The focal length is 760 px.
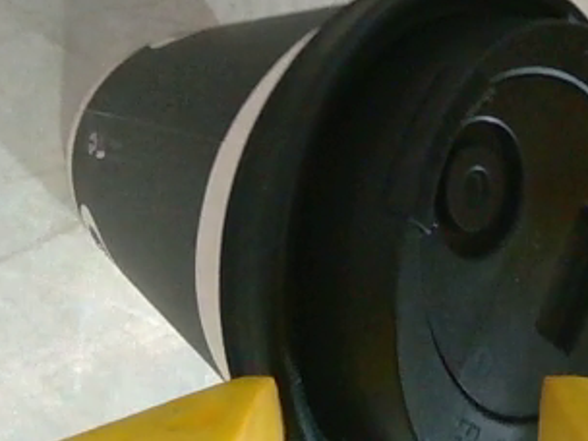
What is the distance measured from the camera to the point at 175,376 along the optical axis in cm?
22.2

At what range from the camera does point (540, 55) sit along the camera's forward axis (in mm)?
96

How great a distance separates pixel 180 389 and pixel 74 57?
0.10 metres

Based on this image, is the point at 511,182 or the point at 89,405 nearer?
the point at 511,182

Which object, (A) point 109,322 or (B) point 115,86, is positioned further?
(A) point 109,322

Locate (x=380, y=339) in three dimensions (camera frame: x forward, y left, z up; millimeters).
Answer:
(90, -10, -14)

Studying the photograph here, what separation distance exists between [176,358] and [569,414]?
0.512 feet

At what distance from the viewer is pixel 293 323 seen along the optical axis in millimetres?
96

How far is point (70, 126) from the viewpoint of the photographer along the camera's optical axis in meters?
0.19

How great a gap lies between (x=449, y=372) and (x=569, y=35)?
0.05 meters

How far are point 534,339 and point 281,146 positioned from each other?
0.150 ft

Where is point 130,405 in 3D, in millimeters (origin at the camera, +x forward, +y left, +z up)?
(217, 42, -48)

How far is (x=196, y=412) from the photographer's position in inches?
3.35

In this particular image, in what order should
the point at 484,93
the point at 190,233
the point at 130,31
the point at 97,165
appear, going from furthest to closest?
the point at 130,31
the point at 97,165
the point at 190,233
the point at 484,93

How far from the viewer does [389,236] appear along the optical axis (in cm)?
8.8

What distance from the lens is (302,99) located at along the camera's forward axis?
95mm

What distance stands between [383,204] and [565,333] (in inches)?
1.62

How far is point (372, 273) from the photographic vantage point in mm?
89

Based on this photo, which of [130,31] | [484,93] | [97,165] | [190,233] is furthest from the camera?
[130,31]

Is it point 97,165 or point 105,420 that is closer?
point 97,165

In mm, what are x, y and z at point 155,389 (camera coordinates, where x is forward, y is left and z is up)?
(220, 36, -45)

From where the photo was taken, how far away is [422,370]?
0.09 metres

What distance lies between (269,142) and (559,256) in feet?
0.15
